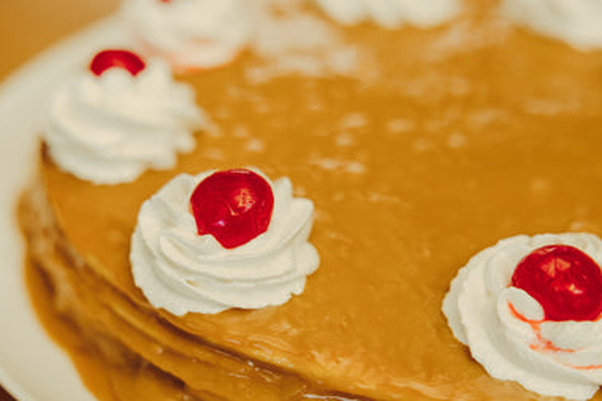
- the white whipped cream swirl at 217,267 or the spot at 357,97 farther away: The spot at 357,97.
- lens-to-cherry on whipped cream at 563,282 distance: 263 mm.
- camera-to-spot at 152,378 distance: 297 mm.
- the spot at 556,362 observed depth: 263 mm.
